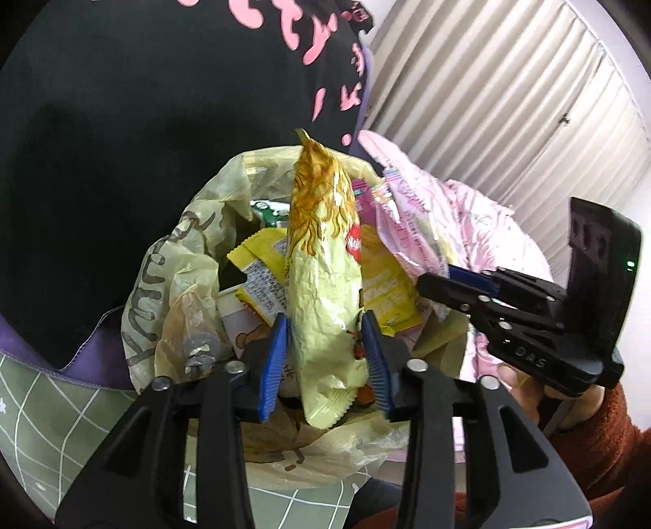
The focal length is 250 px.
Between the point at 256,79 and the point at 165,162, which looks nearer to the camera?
the point at 165,162

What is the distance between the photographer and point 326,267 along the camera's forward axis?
11.6 centimetres

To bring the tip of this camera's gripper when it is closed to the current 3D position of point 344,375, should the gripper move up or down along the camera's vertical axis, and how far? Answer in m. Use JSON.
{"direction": "down", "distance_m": 0.023}

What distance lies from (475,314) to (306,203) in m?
0.122

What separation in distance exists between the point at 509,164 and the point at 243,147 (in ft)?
7.018

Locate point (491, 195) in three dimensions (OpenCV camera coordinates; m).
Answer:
(1.441, -0.556, 1.726)

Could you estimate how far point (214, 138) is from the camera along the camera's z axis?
0.467 feet

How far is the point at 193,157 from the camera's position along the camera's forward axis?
0.131 metres

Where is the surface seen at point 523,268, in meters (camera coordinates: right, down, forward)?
(1.072, 0.040, 1.021)

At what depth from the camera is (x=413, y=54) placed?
1.160m

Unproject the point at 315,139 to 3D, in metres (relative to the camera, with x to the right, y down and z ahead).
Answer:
(-0.013, -0.238, 0.449)

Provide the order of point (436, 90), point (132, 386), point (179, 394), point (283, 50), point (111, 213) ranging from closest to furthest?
1. point (179, 394)
2. point (111, 213)
3. point (132, 386)
4. point (283, 50)
5. point (436, 90)

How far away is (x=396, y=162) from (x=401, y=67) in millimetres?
868

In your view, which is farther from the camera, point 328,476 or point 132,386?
point 132,386

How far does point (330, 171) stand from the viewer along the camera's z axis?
12.4 cm

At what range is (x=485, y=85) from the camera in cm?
112.3

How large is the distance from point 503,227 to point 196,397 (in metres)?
1.617

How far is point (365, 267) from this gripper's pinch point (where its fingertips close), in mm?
69

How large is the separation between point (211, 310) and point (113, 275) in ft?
0.234

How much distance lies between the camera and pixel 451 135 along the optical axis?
1.503 m

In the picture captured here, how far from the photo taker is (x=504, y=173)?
154.1 cm

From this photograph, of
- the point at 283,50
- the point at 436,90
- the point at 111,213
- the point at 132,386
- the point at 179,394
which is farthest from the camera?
the point at 436,90

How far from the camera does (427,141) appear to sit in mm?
1607

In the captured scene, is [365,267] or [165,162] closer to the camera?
[165,162]

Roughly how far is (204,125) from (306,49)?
6.91 inches

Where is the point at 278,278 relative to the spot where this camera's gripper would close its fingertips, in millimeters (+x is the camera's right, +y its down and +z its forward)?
(-26, -25, 18)

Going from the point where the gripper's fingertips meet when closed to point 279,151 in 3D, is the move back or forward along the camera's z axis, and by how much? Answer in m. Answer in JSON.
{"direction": "forward", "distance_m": 0.052}
